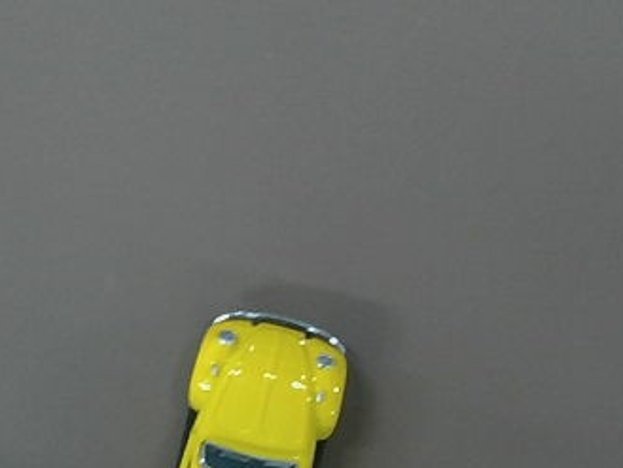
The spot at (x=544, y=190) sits 28.9 cm from the camera.
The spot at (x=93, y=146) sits 28.7 cm from the camera.
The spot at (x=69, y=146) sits 28.7 cm from the camera.
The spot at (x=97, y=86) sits 28.5 cm from the camera.
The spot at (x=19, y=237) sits 29.1 cm from the camera.
